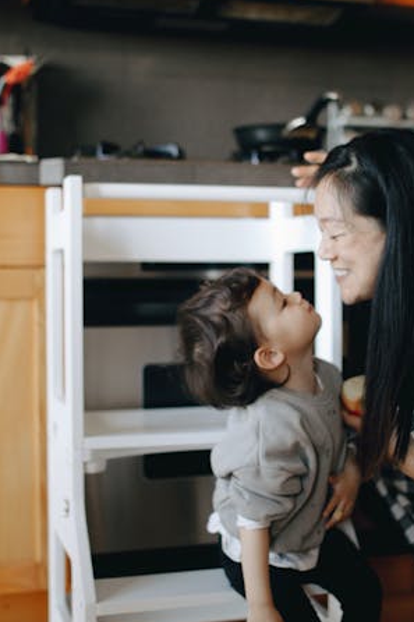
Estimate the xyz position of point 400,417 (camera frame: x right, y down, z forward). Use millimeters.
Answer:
(279, 153, 1389)

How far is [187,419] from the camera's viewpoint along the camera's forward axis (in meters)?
1.66

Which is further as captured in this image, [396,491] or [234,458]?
[396,491]

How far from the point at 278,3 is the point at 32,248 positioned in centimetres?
93

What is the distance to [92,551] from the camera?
6.01 ft

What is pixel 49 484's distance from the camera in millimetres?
1782

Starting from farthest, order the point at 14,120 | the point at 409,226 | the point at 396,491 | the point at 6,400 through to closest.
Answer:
the point at 14,120
the point at 6,400
the point at 396,491
the point at 409,226

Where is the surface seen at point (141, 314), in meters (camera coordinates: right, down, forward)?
(-0.12, 0.01, 1.82)

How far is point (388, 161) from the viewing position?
4.29 ft

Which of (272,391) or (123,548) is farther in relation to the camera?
(123,548)

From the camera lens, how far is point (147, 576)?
159 centimetres

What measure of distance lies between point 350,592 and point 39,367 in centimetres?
77

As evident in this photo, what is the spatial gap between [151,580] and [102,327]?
1.57ft

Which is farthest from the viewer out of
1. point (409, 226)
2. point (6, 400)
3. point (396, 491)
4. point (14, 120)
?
point (14, 120)

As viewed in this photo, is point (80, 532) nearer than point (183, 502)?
Yes

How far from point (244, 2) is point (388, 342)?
1374 millimetres

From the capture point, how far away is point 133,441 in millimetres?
1493

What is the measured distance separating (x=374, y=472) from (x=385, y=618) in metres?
0.61

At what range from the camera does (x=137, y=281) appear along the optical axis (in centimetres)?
188

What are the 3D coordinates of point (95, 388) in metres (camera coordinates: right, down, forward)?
(-0.20, 0.14, 1.81)

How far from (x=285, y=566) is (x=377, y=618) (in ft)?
0.60

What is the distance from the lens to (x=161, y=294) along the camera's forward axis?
1843 millimetres

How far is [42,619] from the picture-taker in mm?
1942
